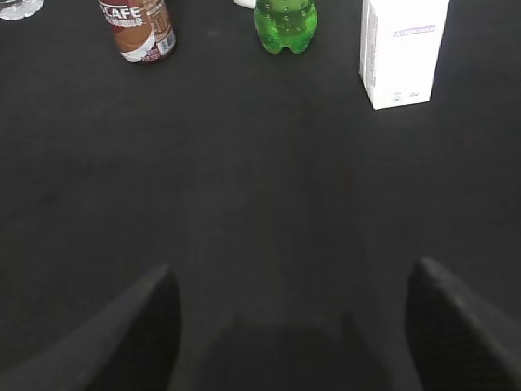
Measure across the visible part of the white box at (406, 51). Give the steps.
Real span ≈ 6.2 cm
Edge pixels: (360, 49), (437, 53)
Span in the image = √((437 - 360)² + (53 - 49)²) = 77 px
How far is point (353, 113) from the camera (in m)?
0.379
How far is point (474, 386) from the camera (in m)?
0.082
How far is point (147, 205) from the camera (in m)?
0.336
